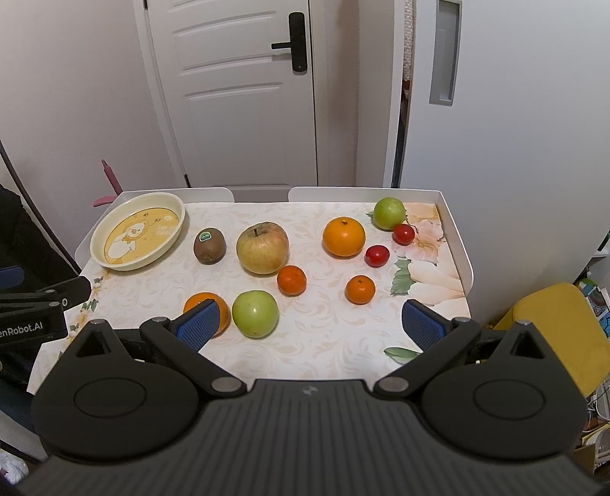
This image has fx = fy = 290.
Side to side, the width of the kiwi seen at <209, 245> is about 5.0 centimeters.
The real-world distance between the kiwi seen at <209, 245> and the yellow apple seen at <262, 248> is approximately 9.7 centimeters.
